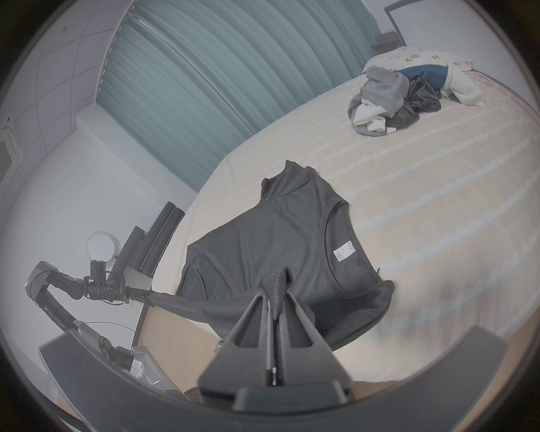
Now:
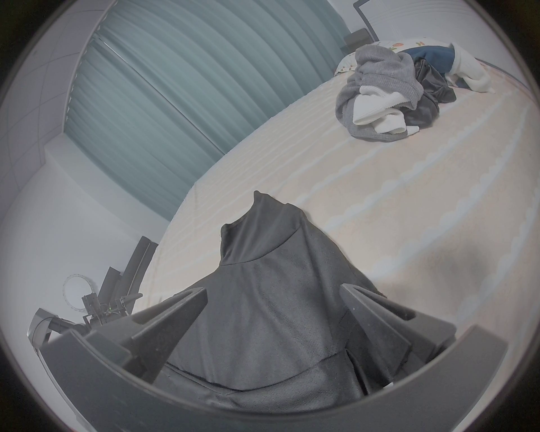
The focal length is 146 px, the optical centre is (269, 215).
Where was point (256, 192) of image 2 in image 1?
[287, 161]
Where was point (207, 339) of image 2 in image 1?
[247, 242]
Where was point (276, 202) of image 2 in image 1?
[299, 166]
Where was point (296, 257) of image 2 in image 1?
[308, 191]
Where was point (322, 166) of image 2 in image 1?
[331, 148]
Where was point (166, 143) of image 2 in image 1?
[201, 118]
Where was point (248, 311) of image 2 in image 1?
[278, 219]
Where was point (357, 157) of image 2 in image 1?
[352, 144]
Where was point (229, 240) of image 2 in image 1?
[266, 188]
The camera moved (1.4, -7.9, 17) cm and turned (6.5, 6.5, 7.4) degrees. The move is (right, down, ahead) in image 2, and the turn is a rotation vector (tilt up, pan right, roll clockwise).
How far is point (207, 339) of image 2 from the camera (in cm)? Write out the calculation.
Match in image 1: (247, 242)
Lens distortion: too large to triangulate
Depth by eye ≈ 17.9 cm
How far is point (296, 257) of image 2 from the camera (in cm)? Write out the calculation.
Match in image 1: (308, 191)
Lens distortion: small
Without the rotation = (308, 191) rotated by (-6.5, -6.5, -7.4) degrees = (288, 204)
Disparity in y = 204 − 257 = -53 px
Pixels from centre = 204 − 215 = -11 px
Depth = (focal length × move down − pixels from centre × move ahead) / disparity = (146 × (-7.9) − (-11) × 17) / (-53) = (-1153.4 − (-187)) / (-53) = -966.4 / (-53) = 18.2 cm
